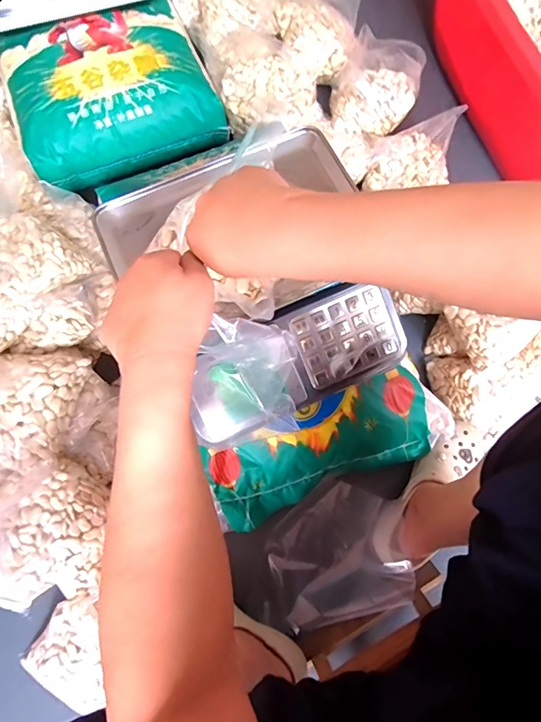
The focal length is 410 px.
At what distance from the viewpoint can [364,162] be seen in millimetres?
824

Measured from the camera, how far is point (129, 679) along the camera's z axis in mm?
220

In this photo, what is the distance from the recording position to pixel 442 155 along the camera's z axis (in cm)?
81.1

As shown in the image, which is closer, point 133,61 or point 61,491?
point 61,491

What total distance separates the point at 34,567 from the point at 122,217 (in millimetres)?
493

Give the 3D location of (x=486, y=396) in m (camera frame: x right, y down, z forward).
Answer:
(0.370, 0.061, 0.707)

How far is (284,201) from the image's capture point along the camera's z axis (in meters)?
0.278

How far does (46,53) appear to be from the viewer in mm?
759

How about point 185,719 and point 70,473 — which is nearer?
point 185,719

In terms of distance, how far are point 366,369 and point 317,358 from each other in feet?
0.245

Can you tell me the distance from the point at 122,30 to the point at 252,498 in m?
0.872

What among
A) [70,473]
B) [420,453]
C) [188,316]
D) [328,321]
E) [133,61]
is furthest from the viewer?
[133,61]

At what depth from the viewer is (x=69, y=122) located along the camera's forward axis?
29.30 inches

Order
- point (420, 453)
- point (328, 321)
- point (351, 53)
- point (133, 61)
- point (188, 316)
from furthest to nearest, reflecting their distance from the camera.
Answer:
point (351, 53) > point (133, 61) > point (420, 453) > point (328, 321) > point (188, 316)

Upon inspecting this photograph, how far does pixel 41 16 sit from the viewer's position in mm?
779

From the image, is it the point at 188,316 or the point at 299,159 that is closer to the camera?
the point at 188,316

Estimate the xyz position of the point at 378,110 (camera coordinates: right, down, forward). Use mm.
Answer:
(214, -493, 822)

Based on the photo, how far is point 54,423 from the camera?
59.1 centimetres

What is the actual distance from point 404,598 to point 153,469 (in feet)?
1.786

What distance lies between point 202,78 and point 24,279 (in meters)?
0.504

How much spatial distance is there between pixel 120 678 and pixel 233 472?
0.397m

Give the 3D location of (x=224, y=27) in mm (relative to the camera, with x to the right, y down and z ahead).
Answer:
(-94, -688, 864)

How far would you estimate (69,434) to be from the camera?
2.074 feet
